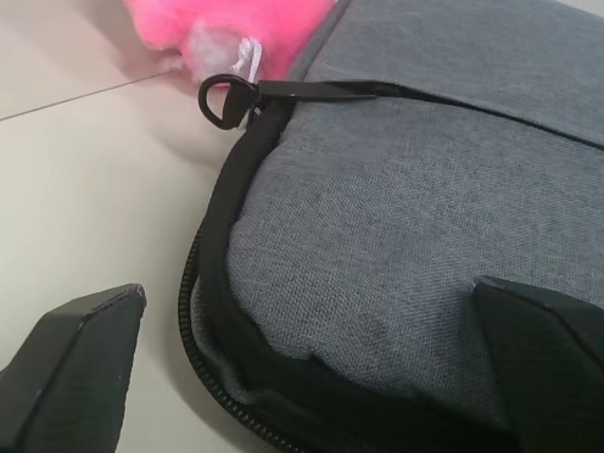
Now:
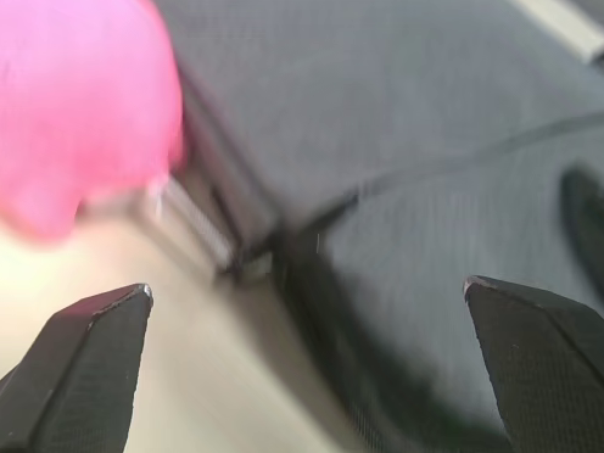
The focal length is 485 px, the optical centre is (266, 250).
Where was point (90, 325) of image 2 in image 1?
on the gripper
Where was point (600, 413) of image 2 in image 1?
on the gripper
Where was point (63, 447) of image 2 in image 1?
on the gripper
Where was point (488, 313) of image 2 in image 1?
on the gripper
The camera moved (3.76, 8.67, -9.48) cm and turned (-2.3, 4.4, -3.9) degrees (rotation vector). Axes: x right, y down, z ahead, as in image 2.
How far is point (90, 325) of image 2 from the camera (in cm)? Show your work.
In image 1: it moves with the camera, so can't triangulate
Depth ≈ 7.2 cm
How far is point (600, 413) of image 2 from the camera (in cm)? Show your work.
In image 1: it moves with the camera, so can't triangulate
Depth ≈ 6.1 cm
